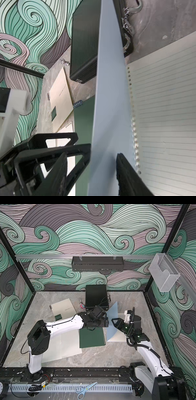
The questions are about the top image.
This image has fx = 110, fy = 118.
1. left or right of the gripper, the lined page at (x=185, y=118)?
Right
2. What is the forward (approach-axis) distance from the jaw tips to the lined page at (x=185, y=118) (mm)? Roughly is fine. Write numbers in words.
Seventy-seven millimetres
